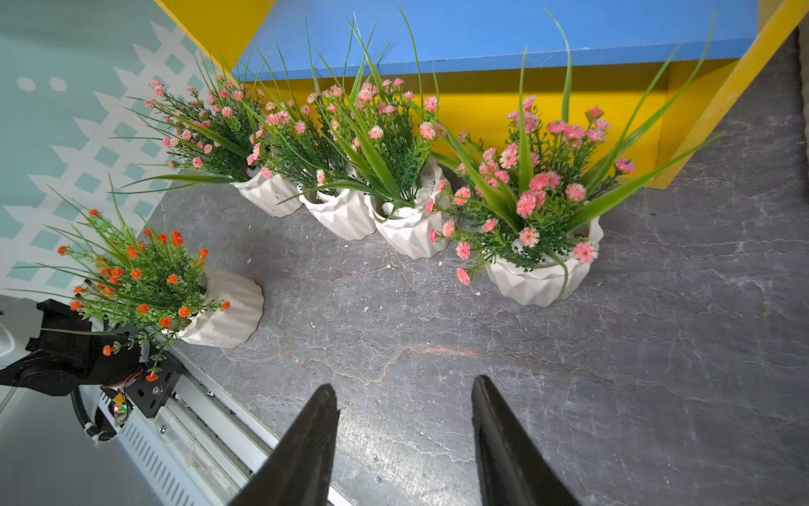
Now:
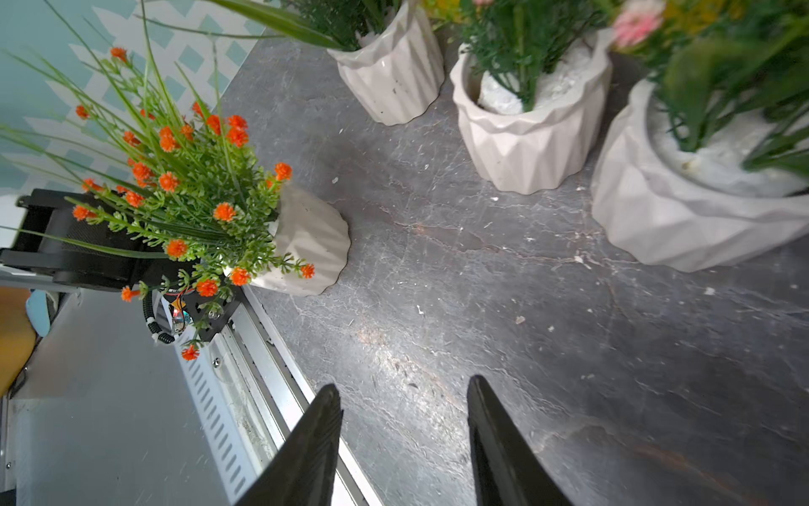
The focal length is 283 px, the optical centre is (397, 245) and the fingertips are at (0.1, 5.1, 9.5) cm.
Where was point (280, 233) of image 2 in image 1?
[208, 297]
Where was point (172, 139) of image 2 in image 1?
[135, 252]
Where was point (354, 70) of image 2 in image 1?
[248, 190]
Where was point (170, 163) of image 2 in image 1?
[133, 265]
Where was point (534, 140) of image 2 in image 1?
[340, 212]
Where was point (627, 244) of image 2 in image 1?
[401, 251]
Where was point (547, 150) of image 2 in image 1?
[349, 215]
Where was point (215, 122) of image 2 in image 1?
[162, 237]
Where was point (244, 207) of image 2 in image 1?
[183, 278]
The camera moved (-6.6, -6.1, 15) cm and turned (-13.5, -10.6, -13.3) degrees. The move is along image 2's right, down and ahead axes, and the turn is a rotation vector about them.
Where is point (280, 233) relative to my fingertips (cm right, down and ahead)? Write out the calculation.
Match in image 1: (208, 297)
Lens distortion: small, but non-square pixels can throw off triangulation
Estimated depth ~ 21.4 cm
Right of the camera = (x - centre x) * depth / focal length = (280 - 397) * 21.4 / 283 = -8.8 cm
Down from the camera = (y - centre y) * depth / focal length = (233 - 245) * 21.4 / 283 = -0.9 cm
From the fingertips = (right, down, depth) - fingertips = (-8.8, -0.9, 21.4) - (0.1, 5.1, 9.5) = (-8.9, -6.0, 11.9) cm
Would closing now pinch that exact spot? no
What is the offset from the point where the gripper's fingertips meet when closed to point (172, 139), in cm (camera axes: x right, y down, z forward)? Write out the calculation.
Match in image 1: (135, 252)
Lens distortion: small
With the camera's turn undone = (135, 252) rotated by (13.5, 10.6, 13.3) degrees = (222, 139)
Shift in x = 222 - 172 = 50 px
Pixels from centre = 222 - 397 = -175 px
Depth = (focal length * move right - pixels from centre * move ahead) / shift = (283 * (-6.6) - (-175) * 15) / 50 = (-1867.8 - (-2625)) / 50 = 757.2 / 50 = 15.1 cm
Right of the camera ~ -12.1 cm
Down from the camera ~ -5.2 cm
From the fingertips = (right, down, depth) - fingertips = (-12.1, -5.2, 15.1) - (0.1, 5.1, 9.5) = (-12.2, -10.3, 5.6) cm
Would closing now pinch that exact spot? no
